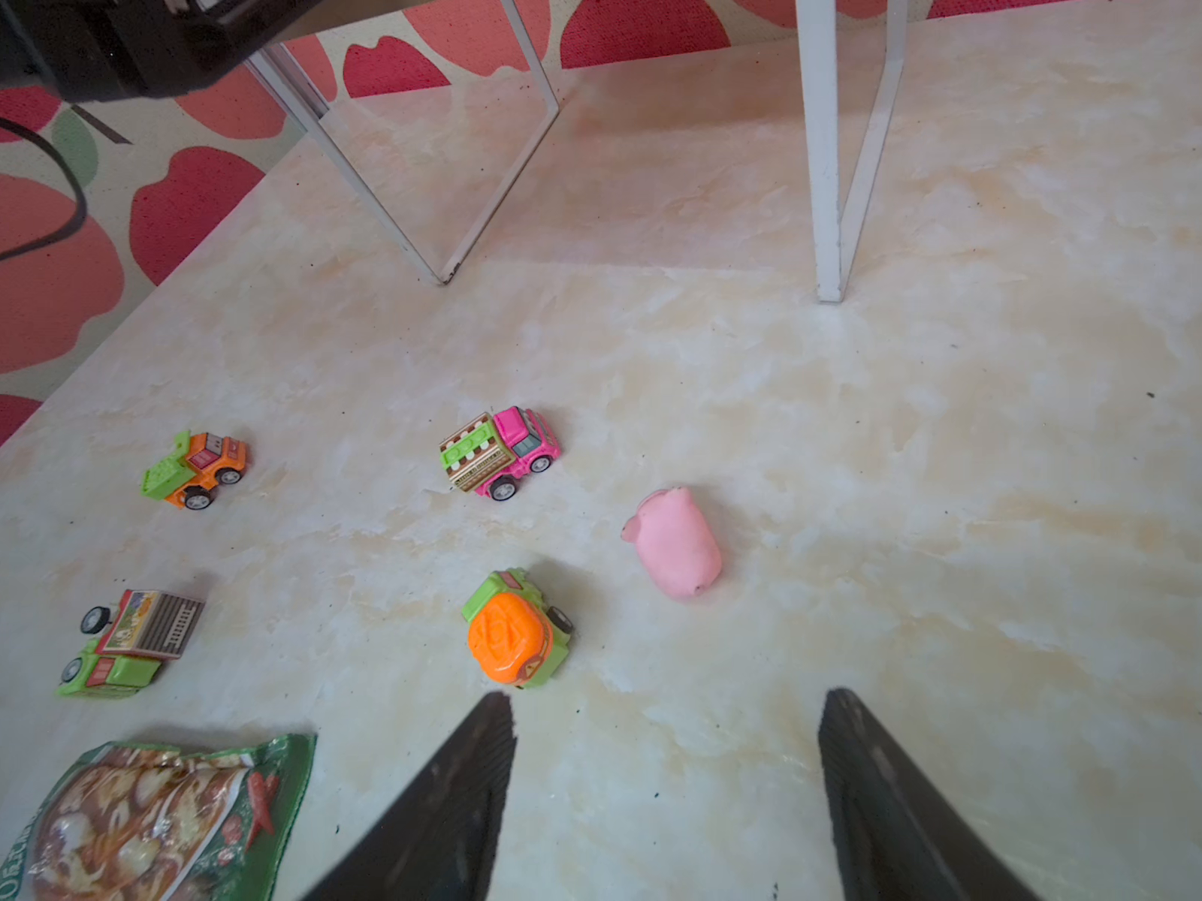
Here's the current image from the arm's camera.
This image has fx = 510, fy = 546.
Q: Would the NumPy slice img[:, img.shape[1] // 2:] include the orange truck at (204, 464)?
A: no
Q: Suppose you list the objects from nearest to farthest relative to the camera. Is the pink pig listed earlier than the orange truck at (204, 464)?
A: yes
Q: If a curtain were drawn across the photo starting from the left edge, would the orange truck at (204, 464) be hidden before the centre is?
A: yes
